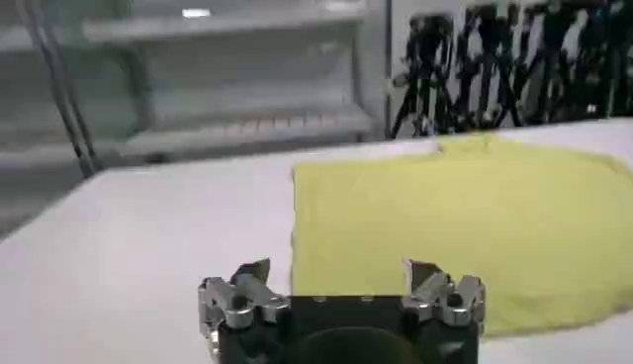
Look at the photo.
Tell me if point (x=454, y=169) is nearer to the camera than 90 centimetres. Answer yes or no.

Yes.

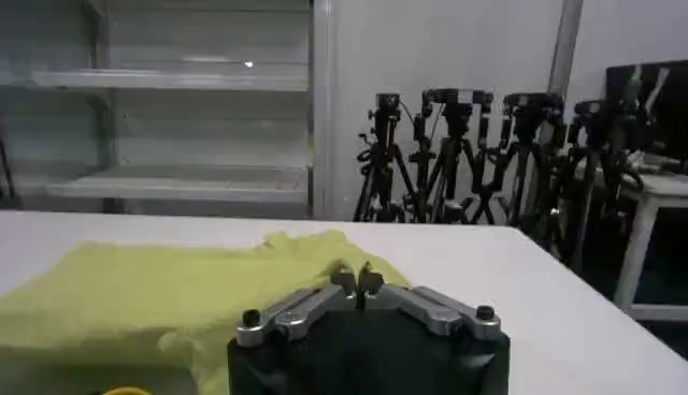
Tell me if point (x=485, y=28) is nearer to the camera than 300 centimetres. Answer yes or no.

Yes.

